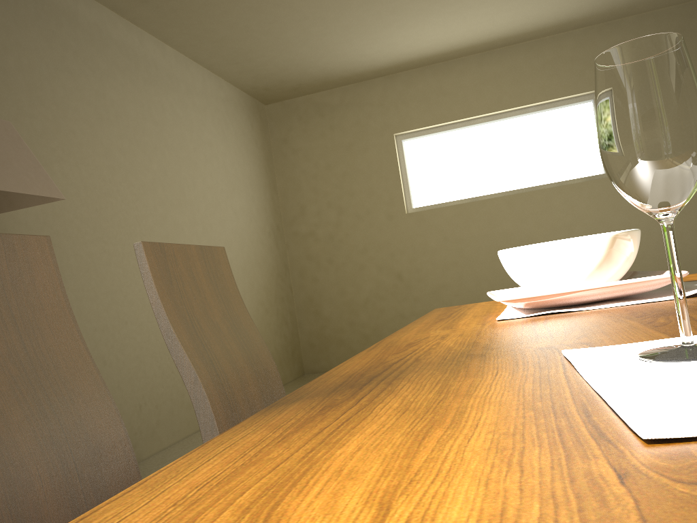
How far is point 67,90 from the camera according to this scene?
3591 mm

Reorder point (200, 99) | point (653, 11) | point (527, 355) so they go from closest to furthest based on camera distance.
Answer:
1. point (527, 355)
2. point (200, 99)
3. point (653, 11)

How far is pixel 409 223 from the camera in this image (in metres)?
6.25

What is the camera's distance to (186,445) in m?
3.98

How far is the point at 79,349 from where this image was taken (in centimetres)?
84

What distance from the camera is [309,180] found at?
21.5ft

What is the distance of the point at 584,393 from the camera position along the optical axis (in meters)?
0.39

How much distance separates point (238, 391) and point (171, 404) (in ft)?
10.4

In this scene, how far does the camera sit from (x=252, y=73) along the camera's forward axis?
570cm

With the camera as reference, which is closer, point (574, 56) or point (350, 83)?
point (574, 56)

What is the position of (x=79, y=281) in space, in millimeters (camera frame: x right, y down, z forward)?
(-1534, 114, 3440)

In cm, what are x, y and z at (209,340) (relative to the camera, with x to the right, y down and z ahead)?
(-27, 15, 118)

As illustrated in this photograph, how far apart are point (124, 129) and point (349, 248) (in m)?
2.90

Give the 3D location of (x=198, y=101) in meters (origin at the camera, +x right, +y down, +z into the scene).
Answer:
(-1.29, -1.37, 5.18)

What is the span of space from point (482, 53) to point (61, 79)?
4056 millimetres

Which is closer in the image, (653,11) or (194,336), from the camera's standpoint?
(194,336)

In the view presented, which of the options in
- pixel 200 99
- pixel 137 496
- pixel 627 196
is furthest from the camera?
pixel 200 99

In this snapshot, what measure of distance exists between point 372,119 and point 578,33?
2151mm

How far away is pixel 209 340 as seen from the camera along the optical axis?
118cm

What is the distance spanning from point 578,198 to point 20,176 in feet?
16.0

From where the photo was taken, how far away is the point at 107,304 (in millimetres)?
3644

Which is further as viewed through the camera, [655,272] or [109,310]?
[109,310]

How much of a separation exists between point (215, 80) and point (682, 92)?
5564 millimetres
